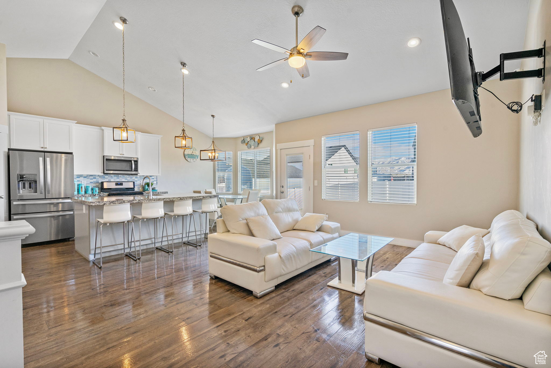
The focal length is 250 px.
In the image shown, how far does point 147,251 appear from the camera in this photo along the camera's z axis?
430 centimetres

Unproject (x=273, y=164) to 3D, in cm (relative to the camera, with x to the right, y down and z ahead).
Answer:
(-5, -58, 757)

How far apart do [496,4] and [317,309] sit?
361 centimetres

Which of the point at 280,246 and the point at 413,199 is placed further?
the point at 413,199

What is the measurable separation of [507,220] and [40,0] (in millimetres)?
5906

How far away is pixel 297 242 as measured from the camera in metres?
3.09

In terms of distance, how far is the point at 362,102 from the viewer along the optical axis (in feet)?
16.1

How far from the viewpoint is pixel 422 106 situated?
4363 mm

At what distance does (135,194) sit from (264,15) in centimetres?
522

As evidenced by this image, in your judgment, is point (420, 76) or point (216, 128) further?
point (216, 128)

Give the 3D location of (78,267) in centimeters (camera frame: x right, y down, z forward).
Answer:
(-271, 115, 347)

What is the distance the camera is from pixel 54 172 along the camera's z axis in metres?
4.93

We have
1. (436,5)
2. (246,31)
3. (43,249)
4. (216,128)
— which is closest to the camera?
(436,5)

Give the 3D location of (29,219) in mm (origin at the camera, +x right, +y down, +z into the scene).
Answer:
(-4531, 650, 4660)

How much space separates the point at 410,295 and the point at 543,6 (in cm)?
238

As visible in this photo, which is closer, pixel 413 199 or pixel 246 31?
pixel 246 31

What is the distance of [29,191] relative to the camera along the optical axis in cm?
467

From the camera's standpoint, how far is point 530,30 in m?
2.59

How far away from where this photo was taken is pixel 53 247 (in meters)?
4.57

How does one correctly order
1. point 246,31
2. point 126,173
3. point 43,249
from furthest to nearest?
point 126,173
point 43,249
point 246,31

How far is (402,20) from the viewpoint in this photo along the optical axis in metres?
3.00

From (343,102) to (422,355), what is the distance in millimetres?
4462

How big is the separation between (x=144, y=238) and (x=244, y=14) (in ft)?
12.5
